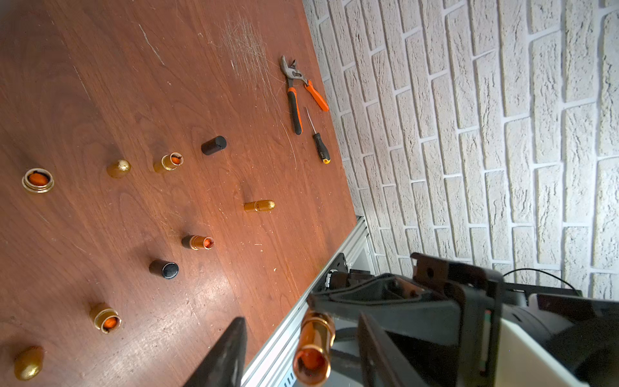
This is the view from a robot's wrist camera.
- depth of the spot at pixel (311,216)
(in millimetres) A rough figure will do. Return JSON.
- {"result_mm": 585}
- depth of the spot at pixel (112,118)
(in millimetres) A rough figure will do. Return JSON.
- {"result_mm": 280}
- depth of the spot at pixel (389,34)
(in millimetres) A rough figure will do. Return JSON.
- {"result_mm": 582}
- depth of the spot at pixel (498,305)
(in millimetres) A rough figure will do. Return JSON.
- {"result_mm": 128}
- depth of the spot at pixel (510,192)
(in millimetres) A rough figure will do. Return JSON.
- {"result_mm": 556}
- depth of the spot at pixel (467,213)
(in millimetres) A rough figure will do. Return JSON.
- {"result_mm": 630}
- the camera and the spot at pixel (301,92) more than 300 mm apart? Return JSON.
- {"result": true}
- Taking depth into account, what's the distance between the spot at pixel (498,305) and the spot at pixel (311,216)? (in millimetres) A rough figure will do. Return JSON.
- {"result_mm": 468}
